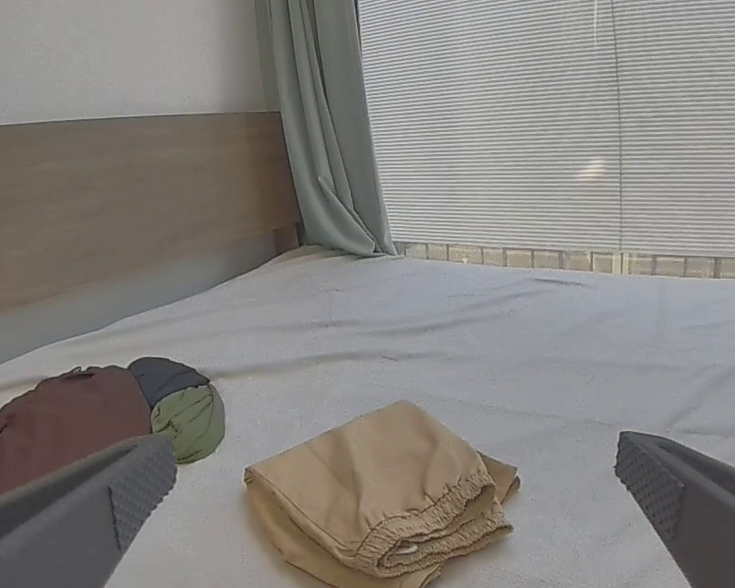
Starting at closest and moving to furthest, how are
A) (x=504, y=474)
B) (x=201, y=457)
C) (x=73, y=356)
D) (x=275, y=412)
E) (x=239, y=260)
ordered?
1. (x=504, y=474)
2. (x=201, y=457)
3. (x=275, y=412)
4. (x=73, y=356)
5. (x=239, y=260)

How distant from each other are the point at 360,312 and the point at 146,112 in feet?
2.610

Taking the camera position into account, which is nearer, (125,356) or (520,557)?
(520,557)

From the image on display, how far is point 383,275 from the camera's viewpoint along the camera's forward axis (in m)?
1.331

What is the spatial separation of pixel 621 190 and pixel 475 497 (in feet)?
3.553

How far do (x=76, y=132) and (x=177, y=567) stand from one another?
0.971 meters

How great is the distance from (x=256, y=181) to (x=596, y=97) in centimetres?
106.5

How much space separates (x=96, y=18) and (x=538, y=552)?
139.6cm

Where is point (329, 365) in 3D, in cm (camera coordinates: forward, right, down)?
(85.6, -6.8, 12.6)

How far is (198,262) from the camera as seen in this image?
52.87 inches

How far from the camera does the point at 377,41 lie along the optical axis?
142.1 centimetres

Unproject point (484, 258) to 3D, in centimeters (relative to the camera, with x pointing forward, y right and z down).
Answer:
(149.0, 36.9, -10.6)

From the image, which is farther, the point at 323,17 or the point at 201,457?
the point at 323,17

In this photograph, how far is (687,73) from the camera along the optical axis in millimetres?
1025

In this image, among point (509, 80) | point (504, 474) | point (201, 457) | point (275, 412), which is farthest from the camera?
point (509, 80)

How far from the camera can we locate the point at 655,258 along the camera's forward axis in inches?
48.36

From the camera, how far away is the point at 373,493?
475 mm

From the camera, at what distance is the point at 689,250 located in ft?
3.851

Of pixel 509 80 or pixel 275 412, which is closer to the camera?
pixel 275 412

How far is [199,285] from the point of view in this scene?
4.443 feet

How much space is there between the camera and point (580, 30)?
1.129m

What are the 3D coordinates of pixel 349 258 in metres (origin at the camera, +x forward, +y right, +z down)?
(1.497, -0.056, -0.109)

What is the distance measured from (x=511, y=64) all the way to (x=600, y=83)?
0.887 feet
